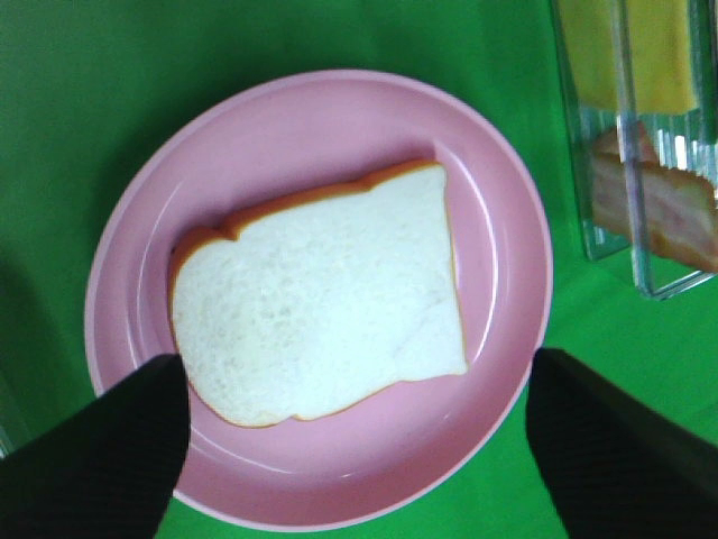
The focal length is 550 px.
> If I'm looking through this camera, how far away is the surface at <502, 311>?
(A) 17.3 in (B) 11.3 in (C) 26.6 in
B
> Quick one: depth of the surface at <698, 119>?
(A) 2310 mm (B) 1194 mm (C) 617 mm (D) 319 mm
D
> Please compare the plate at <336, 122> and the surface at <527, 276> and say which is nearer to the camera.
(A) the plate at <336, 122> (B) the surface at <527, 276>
A
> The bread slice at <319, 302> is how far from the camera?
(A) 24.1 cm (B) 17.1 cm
A
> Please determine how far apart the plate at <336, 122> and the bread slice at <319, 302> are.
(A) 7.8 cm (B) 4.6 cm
A
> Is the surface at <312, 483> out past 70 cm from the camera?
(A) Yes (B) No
B
